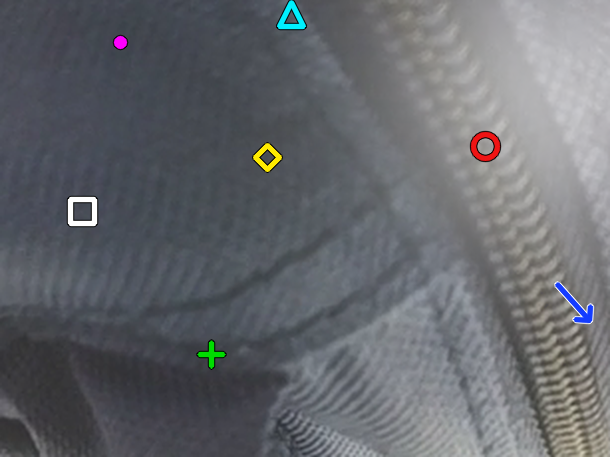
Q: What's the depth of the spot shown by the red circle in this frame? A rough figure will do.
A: 6 cm.
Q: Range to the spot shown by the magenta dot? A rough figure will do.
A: 6 cm.
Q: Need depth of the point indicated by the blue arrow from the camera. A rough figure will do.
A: 7 cm.
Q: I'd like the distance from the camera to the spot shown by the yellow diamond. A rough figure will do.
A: 6 cm.
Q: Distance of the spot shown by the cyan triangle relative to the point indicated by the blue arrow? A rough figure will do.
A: 5 cm.
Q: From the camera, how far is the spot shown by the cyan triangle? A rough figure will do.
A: 6 cm.
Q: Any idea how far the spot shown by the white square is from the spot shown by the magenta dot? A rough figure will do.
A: 2 cm.
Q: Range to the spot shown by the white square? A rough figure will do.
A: 7 cm.
